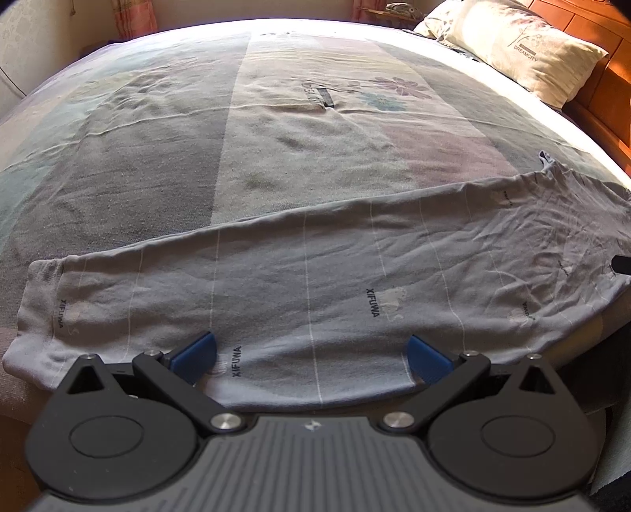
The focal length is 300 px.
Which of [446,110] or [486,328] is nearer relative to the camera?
[486,328]

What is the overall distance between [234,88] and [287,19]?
1.055 metres

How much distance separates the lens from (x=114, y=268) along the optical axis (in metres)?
0.158

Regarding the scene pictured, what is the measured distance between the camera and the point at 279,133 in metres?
0.268

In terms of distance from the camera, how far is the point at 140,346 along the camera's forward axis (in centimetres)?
13.7

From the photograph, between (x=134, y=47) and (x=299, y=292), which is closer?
(x=299, y=292)

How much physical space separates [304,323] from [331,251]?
0.169 ft

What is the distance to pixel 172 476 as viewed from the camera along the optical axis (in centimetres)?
4.0

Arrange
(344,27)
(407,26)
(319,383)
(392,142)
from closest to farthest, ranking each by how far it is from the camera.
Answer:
(319,383), (392,142), (344,27), (407,26)

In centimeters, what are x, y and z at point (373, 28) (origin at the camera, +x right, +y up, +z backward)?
(26.6, 102.9, -94.8)

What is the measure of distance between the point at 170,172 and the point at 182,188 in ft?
0.093

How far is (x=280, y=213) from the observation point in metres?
0.191

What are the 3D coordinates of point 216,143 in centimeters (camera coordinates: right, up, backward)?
(-9.1, 11.6, -25.2)

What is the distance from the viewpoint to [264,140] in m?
0.258

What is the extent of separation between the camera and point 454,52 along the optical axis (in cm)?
83.8

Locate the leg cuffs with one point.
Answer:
(35, 310)

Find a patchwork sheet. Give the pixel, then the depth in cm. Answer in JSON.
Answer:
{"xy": [275, 130], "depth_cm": 27.1}

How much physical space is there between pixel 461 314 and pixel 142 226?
227mm

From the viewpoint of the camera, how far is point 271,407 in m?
0.126
